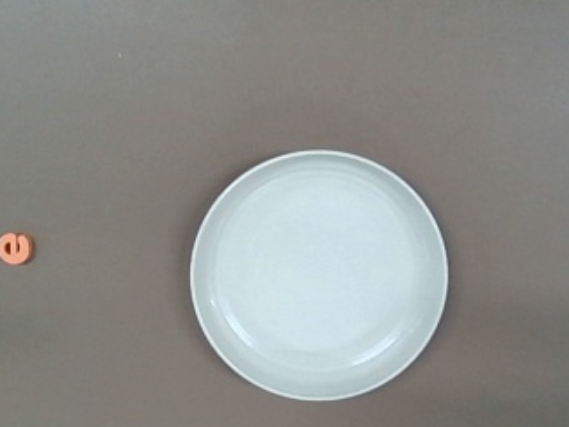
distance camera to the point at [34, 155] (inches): 21.5
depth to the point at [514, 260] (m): 0.543
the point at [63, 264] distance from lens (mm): 558
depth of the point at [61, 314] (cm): 56.5
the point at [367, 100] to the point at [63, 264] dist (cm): 27.4
